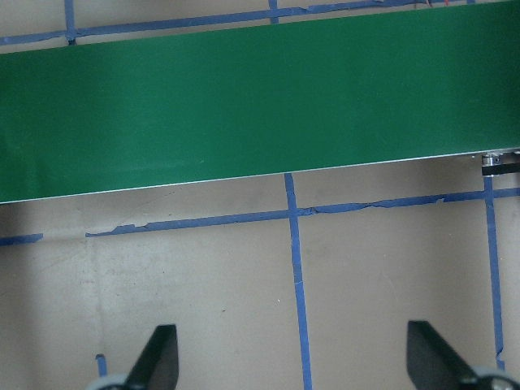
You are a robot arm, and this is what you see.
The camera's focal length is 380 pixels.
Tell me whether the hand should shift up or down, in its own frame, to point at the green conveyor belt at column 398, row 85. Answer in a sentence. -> In gripper coordinates, the vertical direction toward the green conveyor belt at column 398, row 85 is up.
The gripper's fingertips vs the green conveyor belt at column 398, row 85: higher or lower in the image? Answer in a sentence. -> The gripper's fingertips are lower in the image.
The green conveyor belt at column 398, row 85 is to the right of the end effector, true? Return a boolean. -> true
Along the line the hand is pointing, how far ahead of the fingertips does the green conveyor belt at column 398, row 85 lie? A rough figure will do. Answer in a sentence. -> The along-axis distance from the fingertips to the green conveyor belt at column 398, row 85 works out to 24 cm.
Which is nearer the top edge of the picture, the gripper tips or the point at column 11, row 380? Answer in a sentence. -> The gripper tips are closer to the top edge than the point at column 11, row 380.
